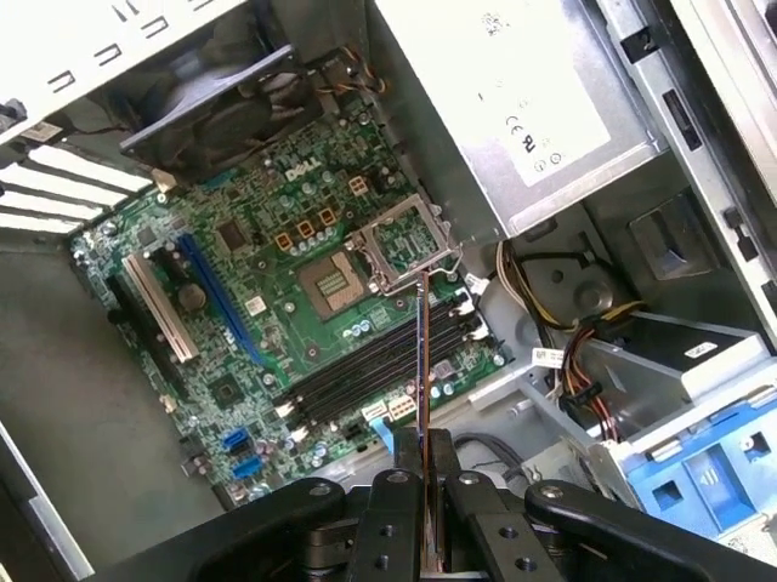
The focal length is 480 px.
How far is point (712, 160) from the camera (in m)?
0.199
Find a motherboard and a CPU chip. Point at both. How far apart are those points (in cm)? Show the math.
Motherboard: pixel (257, 290), depth ≈ 35.4 cm
CPU chip: pixel (333, 285), depth ≈ 35.2 cm
Offset in the image plane ≈ 5.6 cm
Depth offset = 35.4 − 35.2 = 0.2 cm
Total distance = √(offset in the image plane² + depth offset²) = √(5.6² + 0.2²) = 5.6 cm
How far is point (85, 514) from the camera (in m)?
0.253
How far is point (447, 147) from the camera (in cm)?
22.6
